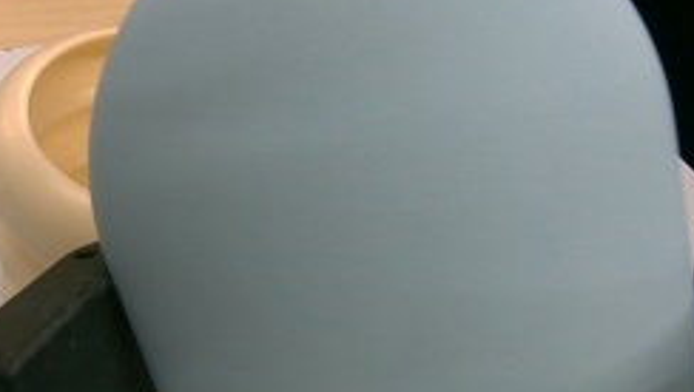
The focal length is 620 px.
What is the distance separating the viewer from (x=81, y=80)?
0.687 ft

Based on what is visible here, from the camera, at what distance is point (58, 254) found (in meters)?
0.17

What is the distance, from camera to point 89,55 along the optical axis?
0.21m

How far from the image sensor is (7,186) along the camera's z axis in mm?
167

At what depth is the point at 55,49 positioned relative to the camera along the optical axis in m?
0.19

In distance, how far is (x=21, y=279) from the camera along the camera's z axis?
0.19 meters

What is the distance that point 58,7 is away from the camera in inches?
15.26

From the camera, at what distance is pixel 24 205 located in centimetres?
16.6

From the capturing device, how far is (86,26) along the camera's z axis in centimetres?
38.1
